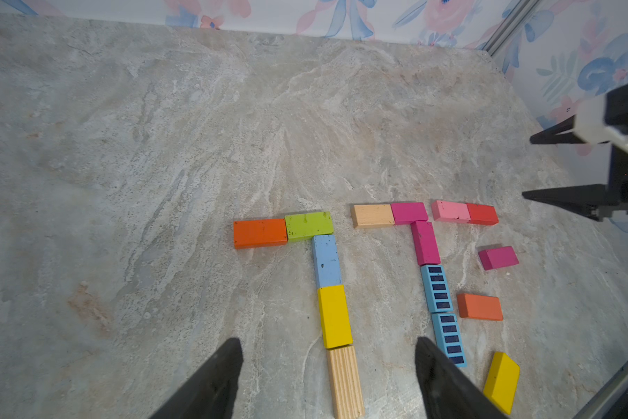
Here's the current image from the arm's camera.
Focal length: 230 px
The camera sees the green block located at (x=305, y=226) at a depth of 29.9 centimeters.
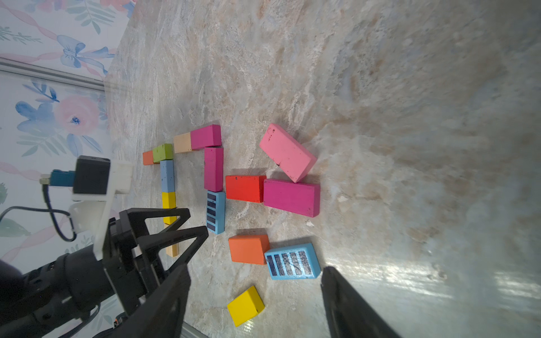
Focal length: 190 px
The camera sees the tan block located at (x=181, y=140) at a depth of 33.6 centimeters.
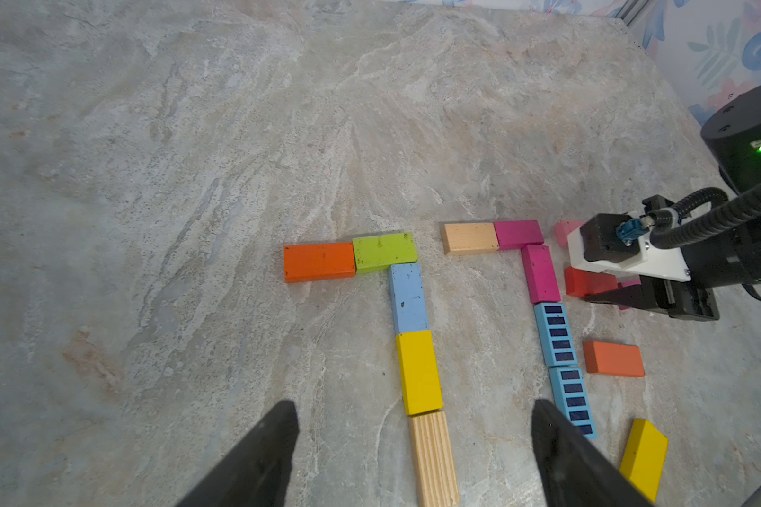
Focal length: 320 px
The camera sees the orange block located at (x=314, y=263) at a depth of 28.4 centimeters.
